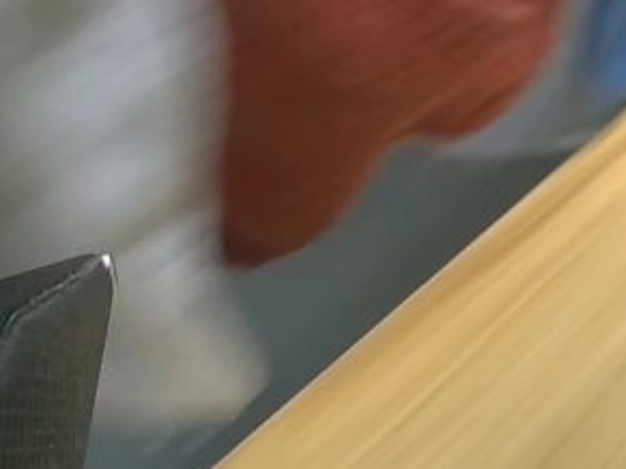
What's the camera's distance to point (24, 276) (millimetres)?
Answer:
about 92 millimetres
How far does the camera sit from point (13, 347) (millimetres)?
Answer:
about 75 millimetres
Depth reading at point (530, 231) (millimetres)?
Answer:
about 281 millimetres
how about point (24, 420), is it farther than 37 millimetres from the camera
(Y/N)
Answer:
Y
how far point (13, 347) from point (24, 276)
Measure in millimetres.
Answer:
about 19 millimetres
